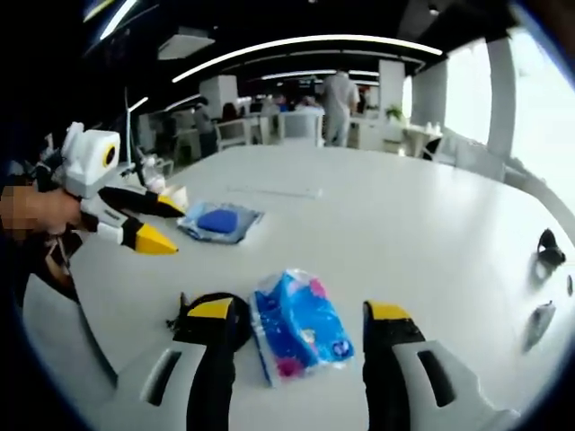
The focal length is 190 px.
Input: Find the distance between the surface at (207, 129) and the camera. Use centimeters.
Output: ~288 cm
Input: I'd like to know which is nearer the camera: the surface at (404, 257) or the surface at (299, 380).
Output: The surface at (299, 380)
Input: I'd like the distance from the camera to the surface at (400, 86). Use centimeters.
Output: ~378 cm
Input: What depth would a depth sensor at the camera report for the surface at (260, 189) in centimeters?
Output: ~56 cm
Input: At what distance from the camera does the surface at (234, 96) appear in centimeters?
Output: ~446 cm
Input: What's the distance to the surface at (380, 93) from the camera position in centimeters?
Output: ~413 cm
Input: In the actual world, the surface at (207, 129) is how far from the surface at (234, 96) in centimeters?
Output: ~251 cm
